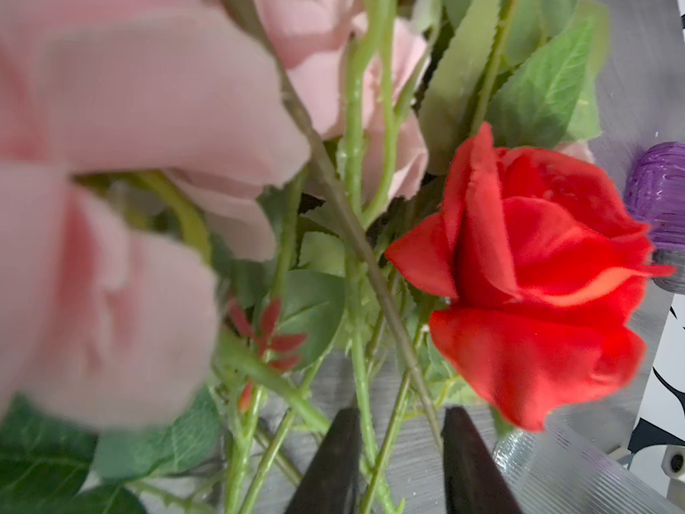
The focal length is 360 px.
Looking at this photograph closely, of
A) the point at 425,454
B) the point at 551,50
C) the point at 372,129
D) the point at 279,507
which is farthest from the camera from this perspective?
the point at 425,454

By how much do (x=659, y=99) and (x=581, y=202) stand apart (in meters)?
0.393

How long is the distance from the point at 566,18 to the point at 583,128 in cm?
3.9

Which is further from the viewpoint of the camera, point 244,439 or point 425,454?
point 425,454

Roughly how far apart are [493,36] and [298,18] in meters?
0.068

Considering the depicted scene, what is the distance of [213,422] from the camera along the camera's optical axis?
0.132 metres

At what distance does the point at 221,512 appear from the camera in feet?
0.485

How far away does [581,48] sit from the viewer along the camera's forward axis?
108mm

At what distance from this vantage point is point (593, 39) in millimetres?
110

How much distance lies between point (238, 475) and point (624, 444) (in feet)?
2.421

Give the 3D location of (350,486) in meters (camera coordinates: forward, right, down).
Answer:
(0.082, 0.003, 0.046)

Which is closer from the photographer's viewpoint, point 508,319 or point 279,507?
point 508,319

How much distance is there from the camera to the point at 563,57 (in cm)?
10.8

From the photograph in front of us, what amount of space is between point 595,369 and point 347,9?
9.8 centimetres

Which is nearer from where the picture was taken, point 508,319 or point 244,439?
point 508,319

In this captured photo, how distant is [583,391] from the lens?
0.085m

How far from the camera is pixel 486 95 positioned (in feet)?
0.350

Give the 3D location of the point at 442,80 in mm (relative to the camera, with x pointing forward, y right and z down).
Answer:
(101, 31, -50)

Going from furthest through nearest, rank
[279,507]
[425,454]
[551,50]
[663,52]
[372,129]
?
[663,52], [425,454], [279,507], [551,50], [372,129]

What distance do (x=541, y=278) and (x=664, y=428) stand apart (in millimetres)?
827

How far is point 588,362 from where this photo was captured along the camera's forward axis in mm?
83

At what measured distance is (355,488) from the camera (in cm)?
9.5

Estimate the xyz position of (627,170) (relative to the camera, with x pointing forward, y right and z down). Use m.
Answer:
(0.319, 0.292, -0.083)
